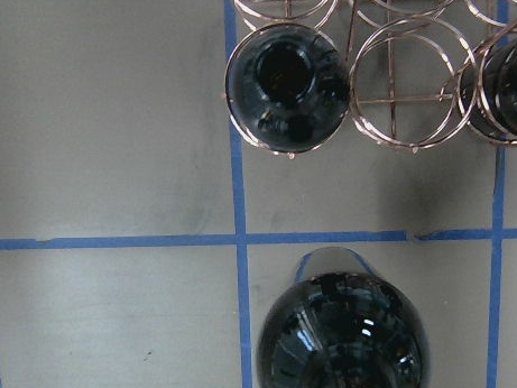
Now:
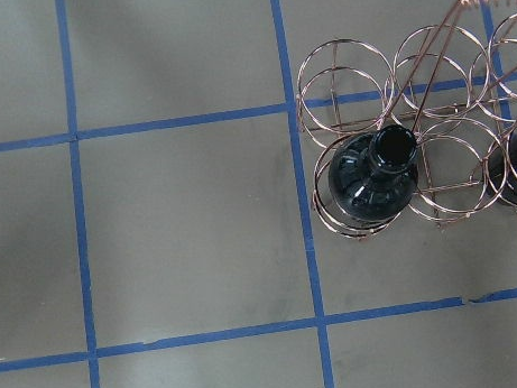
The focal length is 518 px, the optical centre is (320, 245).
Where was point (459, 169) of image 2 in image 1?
[430, 77]
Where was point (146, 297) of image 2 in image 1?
[39, 188]
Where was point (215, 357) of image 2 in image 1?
[118, 265]
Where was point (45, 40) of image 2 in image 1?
out of view
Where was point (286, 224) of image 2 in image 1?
[210, 120]
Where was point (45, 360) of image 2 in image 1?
out of view
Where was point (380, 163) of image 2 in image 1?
[263, 93]
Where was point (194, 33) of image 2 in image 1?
out of view
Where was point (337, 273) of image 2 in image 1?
[265, 186]
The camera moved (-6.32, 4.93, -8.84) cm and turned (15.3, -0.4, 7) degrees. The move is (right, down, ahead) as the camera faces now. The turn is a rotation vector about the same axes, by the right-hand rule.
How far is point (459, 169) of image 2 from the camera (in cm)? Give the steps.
Same point in image 1: (430, 77)
Lens distortion: small
With the camera's turn undone = (430, 77) rotated by (-15.3, 0.4, -7) degrees = (416, 209)
Parallax in x = 416 - 459 = -43 px
Pixels from centre = 416 - 320 = 96 px
Depth = (focal length * move right - pixels from centre * move ahead) / parallax = (518 * (-6.32) - 96 * (-8.84)) / (-43) = (-3273.76 - (-848.64)) / (-43) = -2425.12 / (-43) = 56.4 cm
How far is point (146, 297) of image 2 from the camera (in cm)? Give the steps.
Same point in image 1: (39, 188)
Lens distortion: small
With the camera's turn undone = (39, 188) rotated by (-15.3, 0.4, -7) degrees = (43, 362)
Parallax in x = 43 - 146 = -103 px
Pixels from centre = 43 - 320 = -277 px
Depth = (focal length * move right - pixels from centre * move ahead) / parallax = (518 * (-6.32) - (-277) * (-8.84)) / (-103) = (-3273.76 - 2448.68) / (-103) = -5722.44 / (-103) = 55.6 cm
